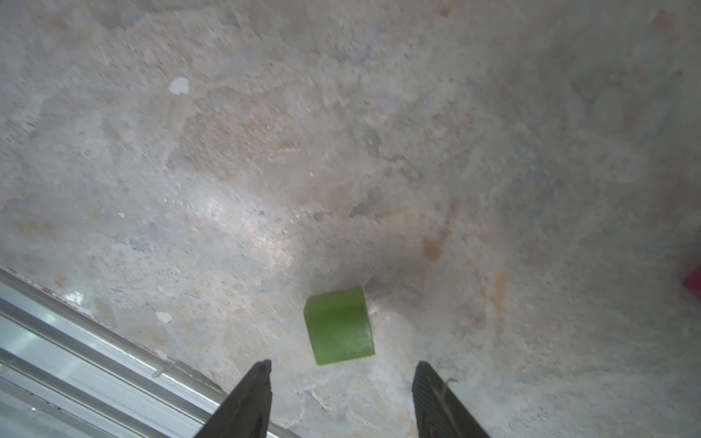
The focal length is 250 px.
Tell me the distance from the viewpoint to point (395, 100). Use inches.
About 4.3 inches
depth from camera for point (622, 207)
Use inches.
About 4.6 inches
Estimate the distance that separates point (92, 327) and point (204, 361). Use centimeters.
About 6.4 centimeters
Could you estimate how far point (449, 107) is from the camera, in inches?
About 4.3 inches
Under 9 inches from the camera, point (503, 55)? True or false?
True
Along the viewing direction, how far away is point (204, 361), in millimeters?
About 139 millimeters
